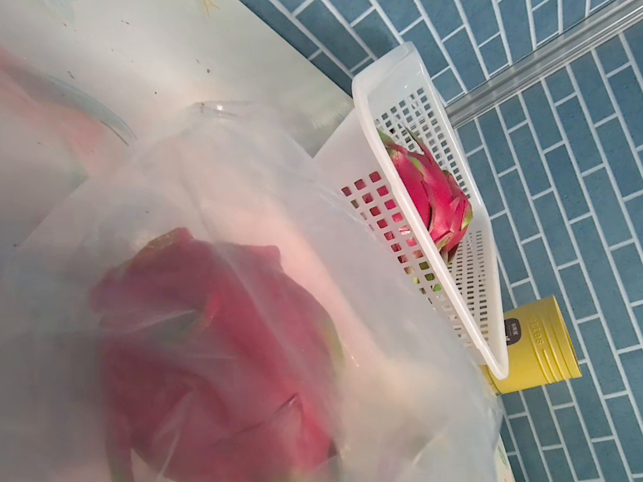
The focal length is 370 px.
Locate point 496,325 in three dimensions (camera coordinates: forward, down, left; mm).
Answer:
(357, 82, -182)

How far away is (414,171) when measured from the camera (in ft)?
1.238

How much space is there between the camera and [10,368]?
5.97 inches

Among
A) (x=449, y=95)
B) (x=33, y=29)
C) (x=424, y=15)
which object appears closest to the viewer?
(x=33, y=29)

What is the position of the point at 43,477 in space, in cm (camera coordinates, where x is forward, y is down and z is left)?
(14.1, 7.9, 9.7)

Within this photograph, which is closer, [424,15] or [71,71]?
[71,71]

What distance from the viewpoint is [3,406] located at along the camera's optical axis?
0.475 ft

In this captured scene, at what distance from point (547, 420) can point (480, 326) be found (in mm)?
366

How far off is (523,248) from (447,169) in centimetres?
21.5

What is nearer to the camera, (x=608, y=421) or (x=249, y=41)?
(x=249, y=41)

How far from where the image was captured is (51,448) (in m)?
0.146

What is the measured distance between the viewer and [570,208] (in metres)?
0.587

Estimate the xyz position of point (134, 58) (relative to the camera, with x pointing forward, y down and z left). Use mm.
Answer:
(270, -102, 111)

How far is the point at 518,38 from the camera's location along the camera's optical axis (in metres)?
0.589

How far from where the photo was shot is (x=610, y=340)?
0.528 m

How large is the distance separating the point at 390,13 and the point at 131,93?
0.358 meters

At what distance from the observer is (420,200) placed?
0.374 meters

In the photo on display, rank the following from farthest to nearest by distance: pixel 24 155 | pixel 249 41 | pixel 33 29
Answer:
pixel 249 41 → pixel 33 29 → pixel 24 155

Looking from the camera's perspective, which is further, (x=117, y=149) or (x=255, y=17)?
(x=255, y=17)

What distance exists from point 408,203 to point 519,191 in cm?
49.2

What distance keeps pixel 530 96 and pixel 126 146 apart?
2.149 ft

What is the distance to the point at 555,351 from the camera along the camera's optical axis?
1.417 feet

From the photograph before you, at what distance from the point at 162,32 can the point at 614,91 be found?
0.642 m
